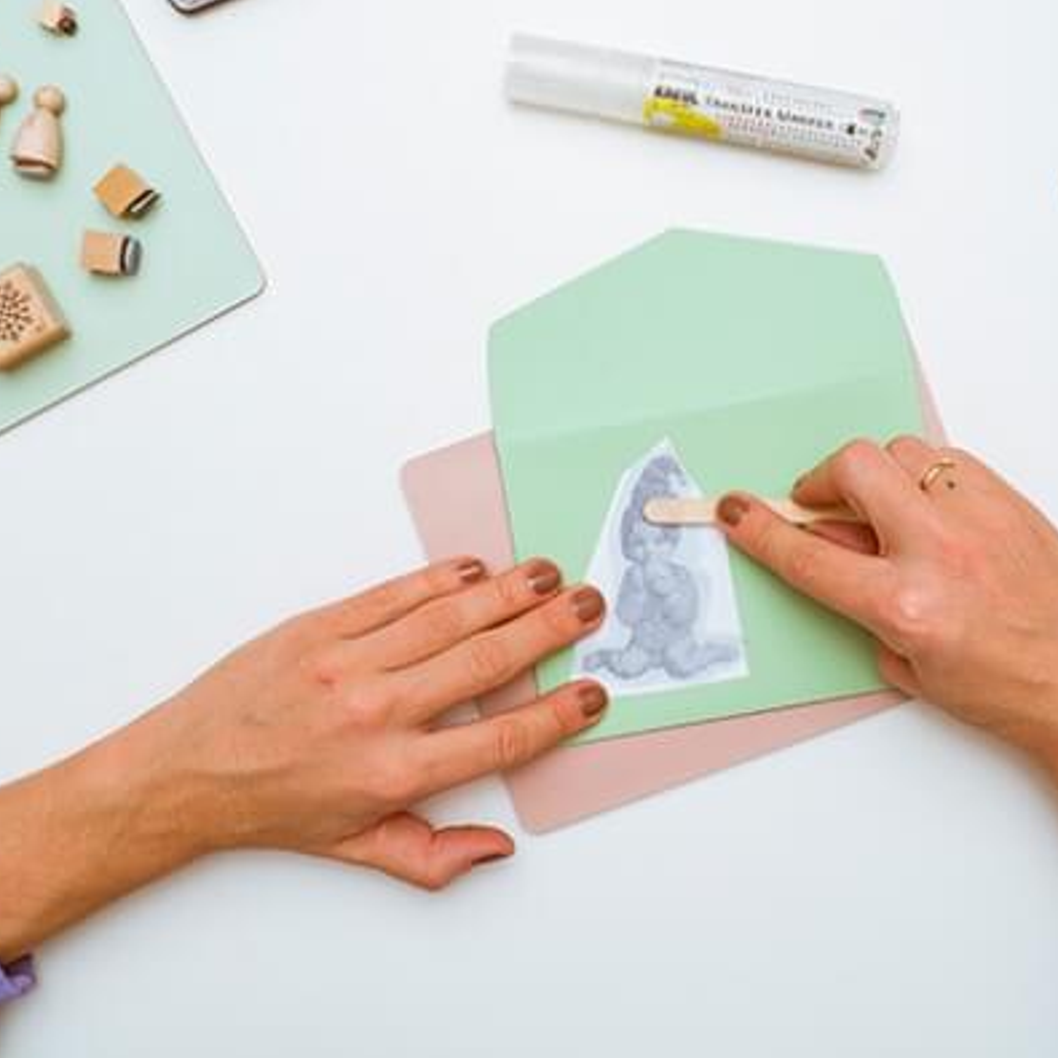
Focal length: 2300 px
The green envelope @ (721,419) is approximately 153 millimetres in width.
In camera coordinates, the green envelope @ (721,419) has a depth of 839 millimetres.
